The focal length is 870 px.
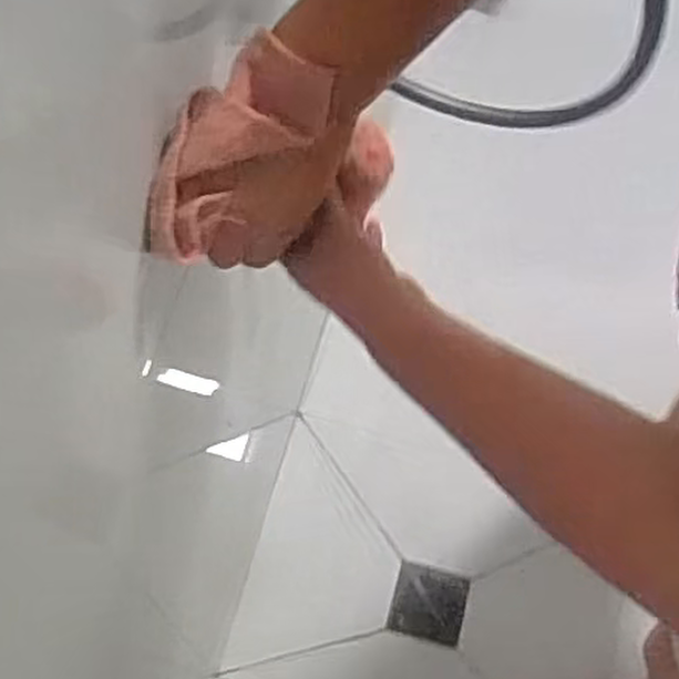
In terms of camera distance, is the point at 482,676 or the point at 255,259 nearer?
the point at 255,259

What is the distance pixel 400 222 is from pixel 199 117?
302mm

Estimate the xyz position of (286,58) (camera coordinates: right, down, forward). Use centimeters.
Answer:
(-2.7, -14.0, 43.7)

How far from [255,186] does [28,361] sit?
33.55 inches

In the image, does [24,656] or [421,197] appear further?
[24,656]

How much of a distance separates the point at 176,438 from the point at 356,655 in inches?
15.73

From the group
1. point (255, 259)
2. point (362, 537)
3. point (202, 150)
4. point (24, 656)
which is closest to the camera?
point (202, 150)

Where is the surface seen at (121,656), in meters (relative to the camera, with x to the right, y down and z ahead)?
(-0.292, 0.423, 1.148)

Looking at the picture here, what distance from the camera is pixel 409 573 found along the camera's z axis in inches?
47.98

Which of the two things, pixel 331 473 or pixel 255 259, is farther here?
pixel 331 473

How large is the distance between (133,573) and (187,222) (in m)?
0.862

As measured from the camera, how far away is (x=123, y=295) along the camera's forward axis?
1.247m

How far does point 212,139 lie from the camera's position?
1.481 ft

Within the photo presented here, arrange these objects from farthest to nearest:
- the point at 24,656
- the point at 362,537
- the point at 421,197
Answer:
the point at 362,537 > the point at 24,656 > the point at 421,197

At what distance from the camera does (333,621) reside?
1.198m

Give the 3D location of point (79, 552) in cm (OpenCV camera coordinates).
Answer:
(-36.3, 29.6, 119.8)

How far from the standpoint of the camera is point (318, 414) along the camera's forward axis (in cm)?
130.2

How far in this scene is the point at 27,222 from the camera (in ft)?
3.806

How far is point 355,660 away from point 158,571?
299 millimetres

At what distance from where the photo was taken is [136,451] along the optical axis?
1264 millimetres

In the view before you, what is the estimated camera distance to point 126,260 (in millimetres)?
1230

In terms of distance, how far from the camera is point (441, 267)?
0.736 meters

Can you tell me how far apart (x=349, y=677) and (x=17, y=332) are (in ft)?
2.160
